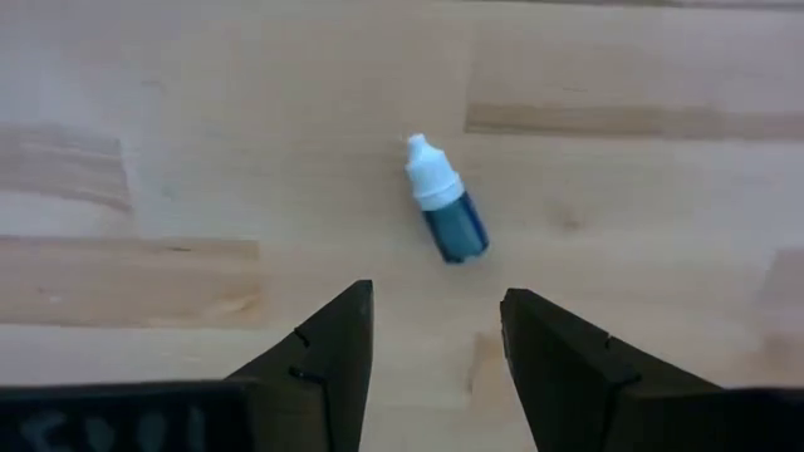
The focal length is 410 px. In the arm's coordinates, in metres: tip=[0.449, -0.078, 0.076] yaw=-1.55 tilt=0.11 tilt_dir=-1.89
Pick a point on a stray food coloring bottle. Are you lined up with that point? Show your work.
Stray food coloring bottle: at (446, 214)
Going straight down, the gripper lands at: (416, 223)
Offset right in the picture: about 0.008 m
Offset up in the picture: about 0.010 m
Picture right, in the arm's axes = (cos(yaw), sin(yaw)) = (cos(-1.55), sin(-1.55)) = (0.021, -1.000)
Picture up, in the arm's axes = (-sin(yaw), cos(yaw)) = (1.000, 0.021)
Move = offset right * picture right + offset up * picture up = 0.008 * (0.021, -1.000) + 0.010 * (1.000, 0.021) = (0.010, -0.008) m
Goal = tip + move = (0.449, -0.078) + (0.010, -0.008) = (0.459, -0.086) m
Length of the move = sqrt(0.010^2 + (-0.008)^2) = 0.013 m
Lined up (within 0.02 m)? 0.013 < 0.02, so yes
